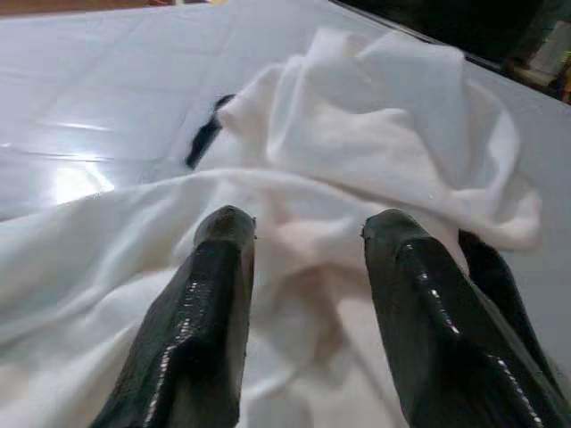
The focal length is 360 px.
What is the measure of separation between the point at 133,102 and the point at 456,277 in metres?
0.30

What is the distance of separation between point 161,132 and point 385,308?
249 mm

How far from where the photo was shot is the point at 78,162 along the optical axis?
0.803 ft

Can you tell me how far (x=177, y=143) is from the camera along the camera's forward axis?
0.916ft

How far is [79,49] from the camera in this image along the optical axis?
0.35 meters

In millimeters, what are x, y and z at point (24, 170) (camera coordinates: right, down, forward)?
(-162, -24, 229)

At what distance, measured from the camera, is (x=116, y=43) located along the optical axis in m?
0.37

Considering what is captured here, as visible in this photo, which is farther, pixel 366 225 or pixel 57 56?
pixel 57 56

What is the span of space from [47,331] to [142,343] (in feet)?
0.34

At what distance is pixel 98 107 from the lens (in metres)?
0.29

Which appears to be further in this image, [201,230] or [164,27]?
[164,27]

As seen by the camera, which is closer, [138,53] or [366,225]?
[366,225]

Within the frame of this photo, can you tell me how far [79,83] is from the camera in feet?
1.01

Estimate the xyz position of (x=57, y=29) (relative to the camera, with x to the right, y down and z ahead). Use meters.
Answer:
(-0.224, -0.178, 0.363)

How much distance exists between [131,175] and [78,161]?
0.123 ft

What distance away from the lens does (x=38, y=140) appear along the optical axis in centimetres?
25.2

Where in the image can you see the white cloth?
(358, 168)

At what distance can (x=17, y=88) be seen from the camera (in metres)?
0.29
